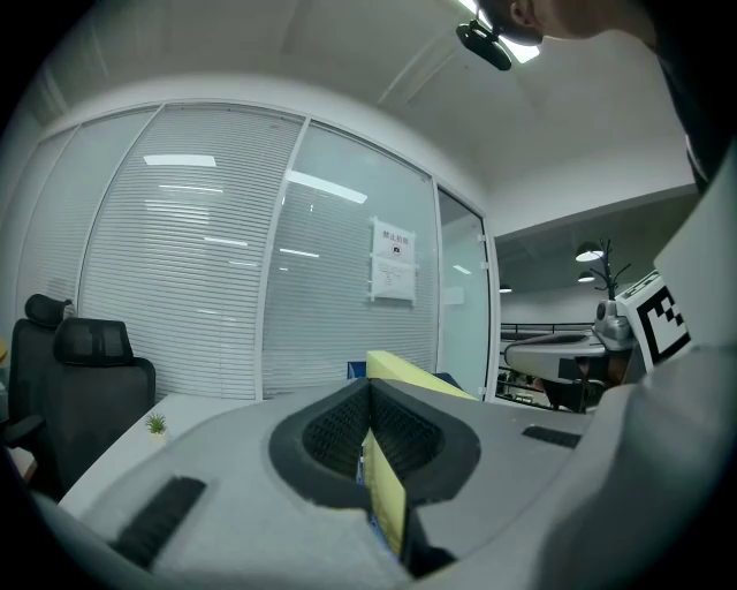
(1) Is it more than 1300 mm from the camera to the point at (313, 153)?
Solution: No.
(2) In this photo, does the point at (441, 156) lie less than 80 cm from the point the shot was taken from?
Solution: No.
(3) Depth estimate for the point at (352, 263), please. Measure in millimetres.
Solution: 902
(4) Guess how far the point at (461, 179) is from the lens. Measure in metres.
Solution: 1.579
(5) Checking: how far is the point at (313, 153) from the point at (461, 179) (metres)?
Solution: 1.605
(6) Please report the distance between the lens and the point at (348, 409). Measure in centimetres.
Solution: 8.4
